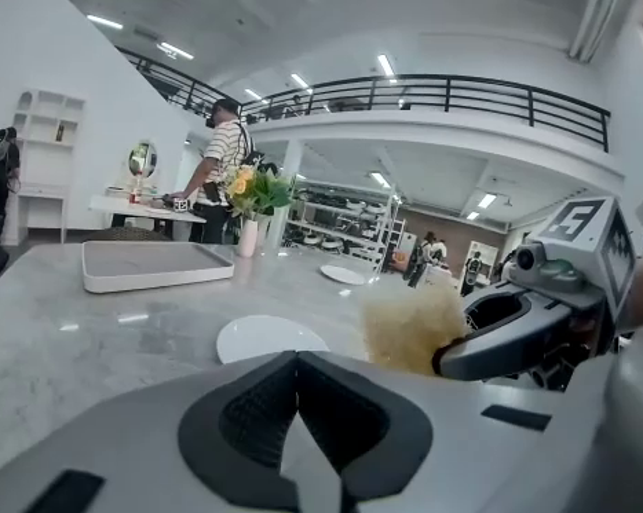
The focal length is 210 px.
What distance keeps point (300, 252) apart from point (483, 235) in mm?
5283

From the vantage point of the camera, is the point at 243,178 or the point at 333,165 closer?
the point at 243,178

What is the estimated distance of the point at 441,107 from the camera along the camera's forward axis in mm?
2602

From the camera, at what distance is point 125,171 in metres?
2.00

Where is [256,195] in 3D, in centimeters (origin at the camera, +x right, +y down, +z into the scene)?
(-19.2, -18.4, 59.1)

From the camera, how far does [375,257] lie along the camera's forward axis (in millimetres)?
3547

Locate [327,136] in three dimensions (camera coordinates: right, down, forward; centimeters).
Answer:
(13.7, -212.3, 340.2)

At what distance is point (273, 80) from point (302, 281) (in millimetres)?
5042

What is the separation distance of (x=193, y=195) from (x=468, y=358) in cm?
158.9

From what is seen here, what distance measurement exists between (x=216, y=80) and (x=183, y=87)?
3.071ft

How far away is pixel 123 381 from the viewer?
0.421 feet

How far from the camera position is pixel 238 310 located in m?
0.33

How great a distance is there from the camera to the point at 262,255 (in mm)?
743

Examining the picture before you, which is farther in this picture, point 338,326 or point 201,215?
point 201,215

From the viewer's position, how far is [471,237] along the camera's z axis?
4.55m

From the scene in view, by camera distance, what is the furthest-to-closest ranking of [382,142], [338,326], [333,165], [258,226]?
[333,165] > [382,142] > [258,226] > [338,326]

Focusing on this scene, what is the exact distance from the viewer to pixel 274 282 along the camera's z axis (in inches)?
20.10

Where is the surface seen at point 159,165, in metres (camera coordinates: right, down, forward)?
(-2.457, -1.414, 2.466)

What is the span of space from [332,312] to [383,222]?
9.343 ft

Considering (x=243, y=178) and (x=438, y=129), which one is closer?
(x=243, y=178)

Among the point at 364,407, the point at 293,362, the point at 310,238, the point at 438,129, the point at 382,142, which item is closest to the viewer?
the point at 364,407

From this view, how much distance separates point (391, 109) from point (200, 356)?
13.285 ft

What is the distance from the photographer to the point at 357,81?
3.00m
